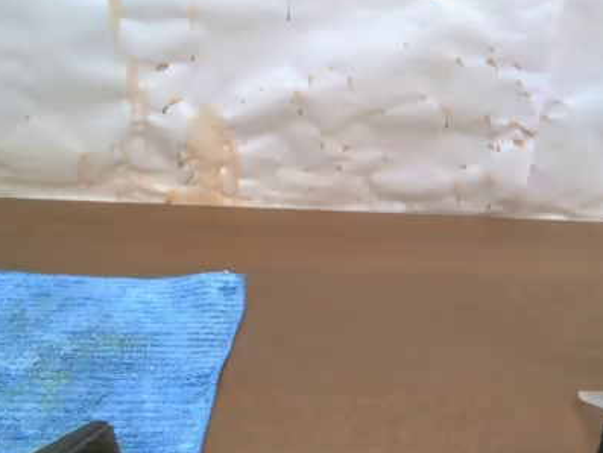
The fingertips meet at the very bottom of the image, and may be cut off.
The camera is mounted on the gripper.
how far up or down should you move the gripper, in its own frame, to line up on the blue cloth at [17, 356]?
0.139 m down
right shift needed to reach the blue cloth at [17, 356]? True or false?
false
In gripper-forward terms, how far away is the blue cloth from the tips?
about 0.200 m
